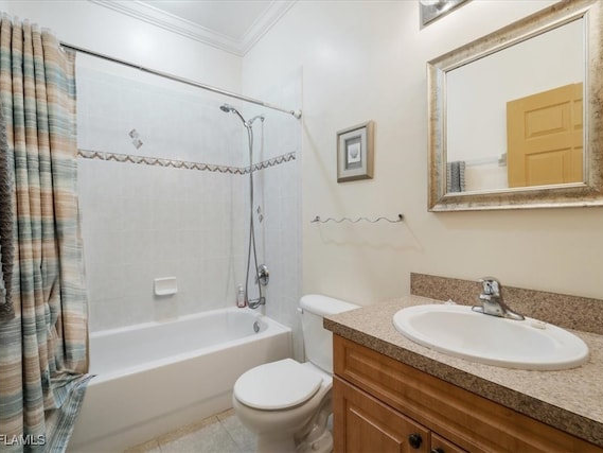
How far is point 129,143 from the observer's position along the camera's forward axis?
7.24 ft

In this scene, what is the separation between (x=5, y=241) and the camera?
1132mm

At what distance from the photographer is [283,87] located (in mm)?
2159

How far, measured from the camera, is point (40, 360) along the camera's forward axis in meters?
1.32

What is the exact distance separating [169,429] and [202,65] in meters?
2.66

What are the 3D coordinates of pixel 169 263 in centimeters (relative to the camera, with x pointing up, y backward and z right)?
(-29, -235, -104)

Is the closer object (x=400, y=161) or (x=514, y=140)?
(x=514, y=140)

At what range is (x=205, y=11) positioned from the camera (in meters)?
2.23

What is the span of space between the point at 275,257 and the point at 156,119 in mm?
1404

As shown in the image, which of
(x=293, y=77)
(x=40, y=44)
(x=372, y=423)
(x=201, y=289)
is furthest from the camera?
(x=201, y=289)

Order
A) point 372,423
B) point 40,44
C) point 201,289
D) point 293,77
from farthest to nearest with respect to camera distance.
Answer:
point 201,289 → point 293,77 → point 40,44 → point 372,423

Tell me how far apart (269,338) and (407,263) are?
1.12 metres

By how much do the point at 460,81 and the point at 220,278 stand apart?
7.27ft

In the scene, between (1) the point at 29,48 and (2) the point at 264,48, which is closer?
(1) the point at 29,48

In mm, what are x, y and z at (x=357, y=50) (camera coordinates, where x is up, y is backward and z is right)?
(932, -1553, 300)

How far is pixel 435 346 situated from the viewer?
74 centimetres

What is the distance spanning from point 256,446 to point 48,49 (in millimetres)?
2128

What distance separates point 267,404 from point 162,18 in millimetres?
2720

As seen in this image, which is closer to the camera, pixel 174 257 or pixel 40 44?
pixel 40 44

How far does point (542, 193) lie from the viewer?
917 mm

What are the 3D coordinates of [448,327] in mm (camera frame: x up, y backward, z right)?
(-354, -1018, 519)

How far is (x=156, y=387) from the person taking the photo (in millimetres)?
1606

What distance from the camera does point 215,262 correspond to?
257cm
